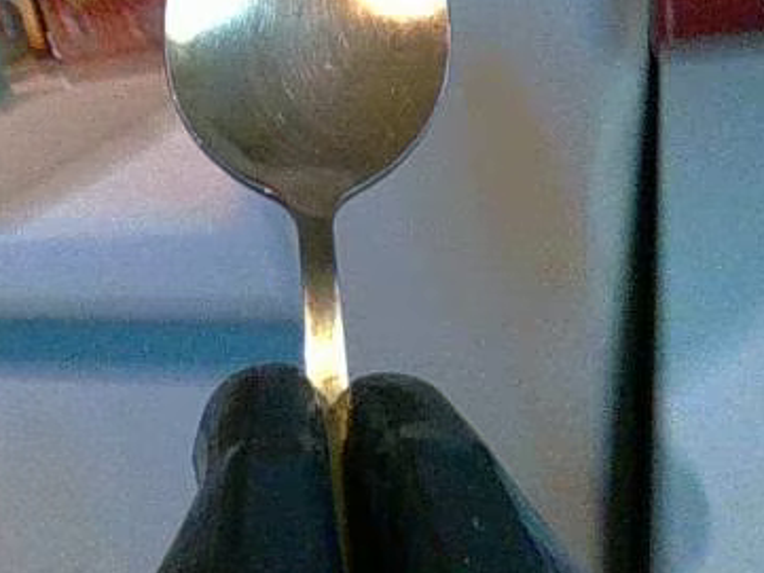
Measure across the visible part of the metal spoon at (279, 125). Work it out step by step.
Real span ≈ 3.4 cm
Endpoints: (185, 125), (428, 125)
Apparent span = 428 - 185 = 243 px
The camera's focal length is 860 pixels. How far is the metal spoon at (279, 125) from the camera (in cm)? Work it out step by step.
Distance = focal length · real span / apparent span = 860 · 3.4 / 243 = 12.0 cm
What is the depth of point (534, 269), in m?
0.220
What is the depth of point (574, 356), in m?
0.229
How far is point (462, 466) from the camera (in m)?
0.072
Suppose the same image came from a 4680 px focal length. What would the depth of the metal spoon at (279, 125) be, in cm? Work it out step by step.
Distance = focal length · real span / apparent span = 4680 · 3.4 / 243 = 65.5 cm
